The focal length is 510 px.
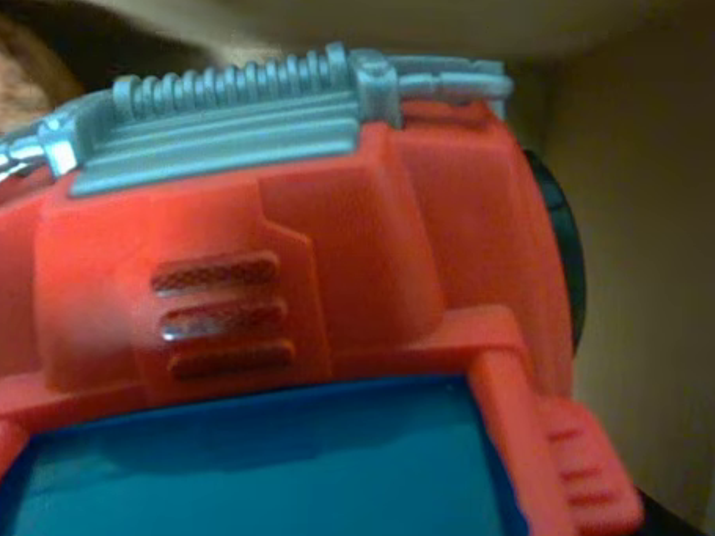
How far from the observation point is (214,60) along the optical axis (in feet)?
0.48

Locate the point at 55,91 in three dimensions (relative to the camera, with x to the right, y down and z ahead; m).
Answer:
(-0.058, -0.034, 0.094)

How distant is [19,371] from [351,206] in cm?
4.4

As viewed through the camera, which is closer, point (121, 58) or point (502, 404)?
point (502, 404)

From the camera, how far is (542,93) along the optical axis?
5.81 inches

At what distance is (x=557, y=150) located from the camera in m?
0.14

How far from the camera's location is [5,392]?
57 millimetres

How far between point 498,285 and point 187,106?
0.159 feet

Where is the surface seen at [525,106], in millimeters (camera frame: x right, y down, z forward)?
(48, -47, 149)

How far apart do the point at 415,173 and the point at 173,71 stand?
0.12 m

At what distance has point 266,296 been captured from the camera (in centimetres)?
5.7

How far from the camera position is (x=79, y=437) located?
0.182 ft

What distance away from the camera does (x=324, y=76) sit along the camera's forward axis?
0.07m

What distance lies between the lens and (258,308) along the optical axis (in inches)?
2.24

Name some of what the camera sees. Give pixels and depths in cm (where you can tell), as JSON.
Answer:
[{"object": "box wall", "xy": [679, 217]}, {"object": "truck", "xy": [269, 296], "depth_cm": 5.7}]

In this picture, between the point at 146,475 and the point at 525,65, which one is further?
the point at 525,65

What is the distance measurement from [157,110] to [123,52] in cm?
9.3
